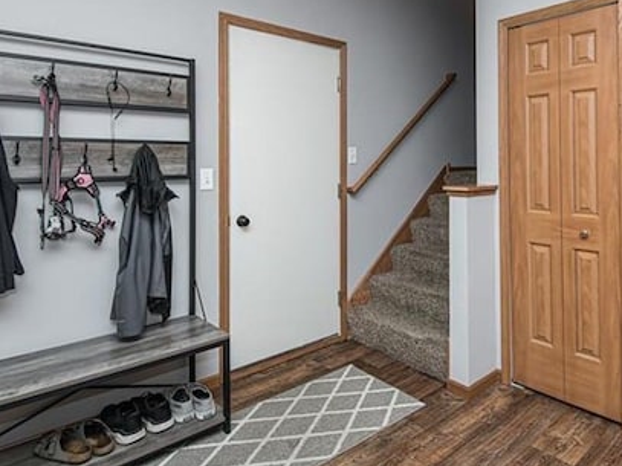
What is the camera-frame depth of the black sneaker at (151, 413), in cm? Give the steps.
Edges: (147, 392), (164, 431)
Physical size across the view ~ 19.5 cm
Size in the image = sqrt((164 - 147)**2 + (431 - 392)**2) = 43 px
Focal length ~ 480 px
Depth = focal length * physical size / size in the image = 480 * 19.5 / 43 = 217.7 cm
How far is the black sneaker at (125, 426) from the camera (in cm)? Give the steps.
Edges: (114, 403), (132, 443)
Physical size across the view ~ 19.6 cm
Size in the image = sqrt((132 - 114)**2 + (443 - 403)**2) = 44 px
Depth = focal length * physical size / size in the image = 480 * 19.6 / 44 = 213.8 cm
